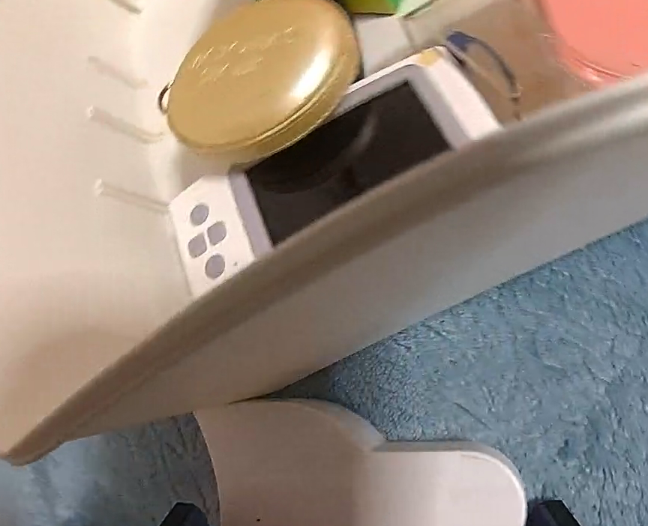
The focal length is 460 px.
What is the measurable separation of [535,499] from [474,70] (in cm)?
11.0

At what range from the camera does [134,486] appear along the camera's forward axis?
5.21 inches

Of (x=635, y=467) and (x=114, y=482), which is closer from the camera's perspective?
(x=635, y=467)

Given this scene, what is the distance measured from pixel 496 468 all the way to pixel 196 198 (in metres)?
0.11

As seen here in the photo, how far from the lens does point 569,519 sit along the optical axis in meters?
0.08

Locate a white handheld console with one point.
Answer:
[334,168]

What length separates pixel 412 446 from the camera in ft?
0.32

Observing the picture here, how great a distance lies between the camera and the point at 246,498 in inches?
4.21

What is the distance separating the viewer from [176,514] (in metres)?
0.09

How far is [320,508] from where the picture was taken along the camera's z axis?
0.325 feet

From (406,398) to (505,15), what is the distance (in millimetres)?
112

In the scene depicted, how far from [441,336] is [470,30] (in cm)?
8.9

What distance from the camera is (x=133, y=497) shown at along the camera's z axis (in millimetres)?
132

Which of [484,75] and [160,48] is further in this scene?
[160,48]

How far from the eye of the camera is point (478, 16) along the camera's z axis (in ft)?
0.39

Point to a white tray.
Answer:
[12,243]

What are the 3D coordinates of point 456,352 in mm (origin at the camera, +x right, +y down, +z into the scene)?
(31, 20, 103)

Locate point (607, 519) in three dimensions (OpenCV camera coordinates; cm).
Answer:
(6.5, 5.5, 7.8)

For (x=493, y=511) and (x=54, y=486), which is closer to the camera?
(x=493, y=511)

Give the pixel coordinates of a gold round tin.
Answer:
(263, 78)
